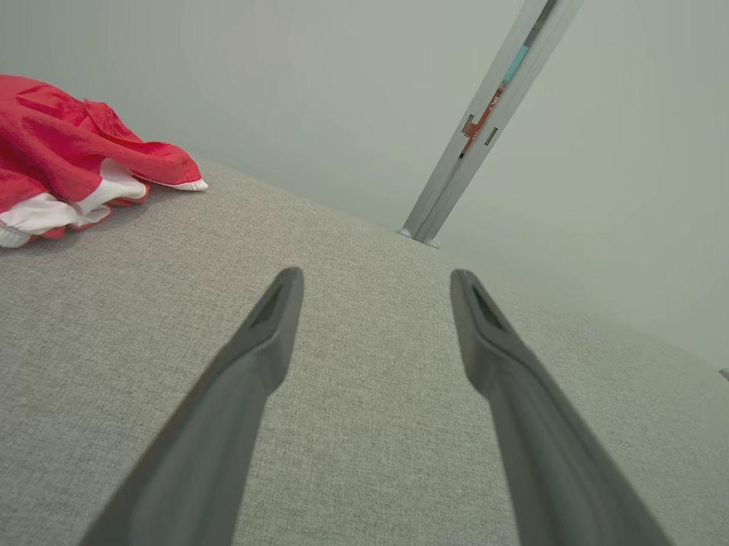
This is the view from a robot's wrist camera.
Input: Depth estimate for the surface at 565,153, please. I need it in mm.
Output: Around 692 millimeters.
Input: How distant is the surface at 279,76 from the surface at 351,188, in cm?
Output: Around 24.1 centimeters.
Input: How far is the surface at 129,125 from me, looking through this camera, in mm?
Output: Around 692 millimeters.
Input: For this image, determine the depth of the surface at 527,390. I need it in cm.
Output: Around 7.0 centimeters.
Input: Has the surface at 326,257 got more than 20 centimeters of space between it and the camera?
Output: Yes.
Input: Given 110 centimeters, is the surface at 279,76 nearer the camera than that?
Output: Yes.
